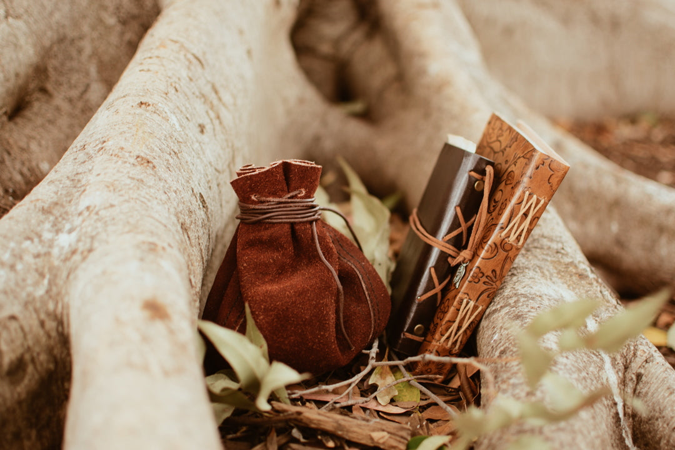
How long is the dark brown leather journal @ column 449, row 236 physically? Roughly is fine. Say it as you would aloud. Eighteen centimetres
Depth reading at the rust suede drawstring pouch @ column 295, row 273? Roughly is fine. Say it as you would aloud. Forty-four centimetres
I'd like the distance from the camera to the floral tooled leather cover. Roughly is fine. Say it as you would aloud. Forty-four centimetres
How much distance lies between the floral tooled leather cover @ column 500, row 234 and the dark brown leather journal @ column 449, row 236, point to point? Roughly is fine. Say it as you would aloud. Four centimetres
What's the z-distance of the dangling leather cord @ column 298, row 215 from the camera? Roughly is fine. Say it as you would aloud. Forty-three centimetres
